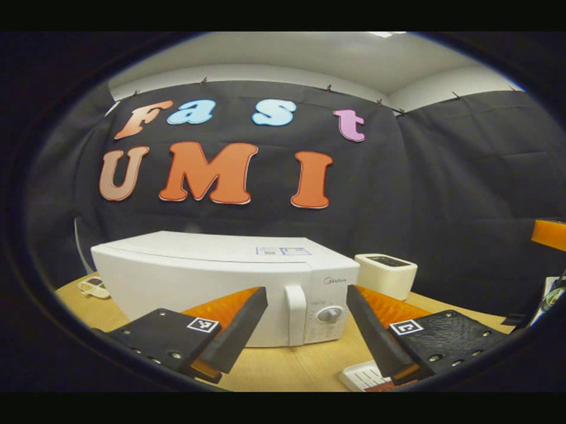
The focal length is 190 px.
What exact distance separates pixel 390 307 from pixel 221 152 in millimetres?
762

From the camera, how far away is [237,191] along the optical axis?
70.6 centimetres

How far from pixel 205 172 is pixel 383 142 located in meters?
0.826

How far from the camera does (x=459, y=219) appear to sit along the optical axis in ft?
1.944

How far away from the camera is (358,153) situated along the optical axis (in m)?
0.751

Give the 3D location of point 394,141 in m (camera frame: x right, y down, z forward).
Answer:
(0.554, -0.418, 0.775)

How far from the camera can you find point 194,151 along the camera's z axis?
2.221 feet

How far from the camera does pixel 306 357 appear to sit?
21.0 cm

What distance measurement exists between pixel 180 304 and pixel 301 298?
169mm

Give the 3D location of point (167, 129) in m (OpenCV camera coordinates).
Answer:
(-0.544, -0.426, 0.675)

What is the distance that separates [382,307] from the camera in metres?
0.101

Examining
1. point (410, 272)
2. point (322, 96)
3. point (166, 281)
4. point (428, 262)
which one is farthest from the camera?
point (322, 96)

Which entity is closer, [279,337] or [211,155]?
[279,337]

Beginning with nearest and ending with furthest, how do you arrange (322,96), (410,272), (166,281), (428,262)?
(166,281) → (410,272) → (428,262) → (322,96)

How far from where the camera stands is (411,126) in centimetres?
74.3

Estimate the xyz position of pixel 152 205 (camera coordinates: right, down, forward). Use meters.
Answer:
(-0.542, -0.034, 0.644)

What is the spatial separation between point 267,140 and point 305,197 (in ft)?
1.022

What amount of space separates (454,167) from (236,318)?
42.27 inches

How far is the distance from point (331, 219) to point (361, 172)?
0.891 feet

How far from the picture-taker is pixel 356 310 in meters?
0.115

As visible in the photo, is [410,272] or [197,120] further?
[197,120]

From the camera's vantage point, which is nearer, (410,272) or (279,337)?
(279,337)

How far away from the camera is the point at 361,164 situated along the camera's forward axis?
0.744m
